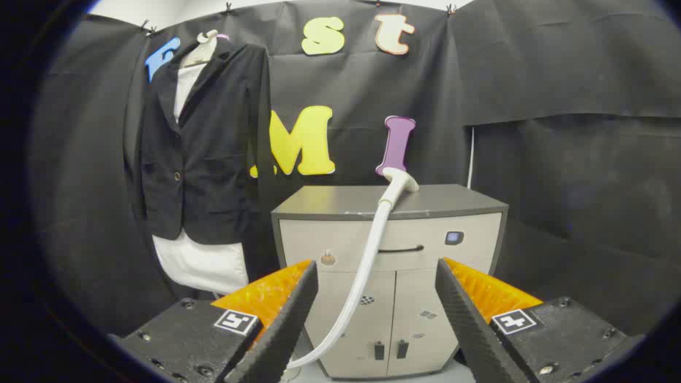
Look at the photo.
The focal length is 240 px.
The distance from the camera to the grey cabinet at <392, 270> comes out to 50.9 cm.
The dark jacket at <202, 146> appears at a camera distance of 51.7 cm.
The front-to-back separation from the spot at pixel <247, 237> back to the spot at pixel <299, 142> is 38.0 cm.
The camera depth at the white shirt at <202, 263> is 53.2 cm.
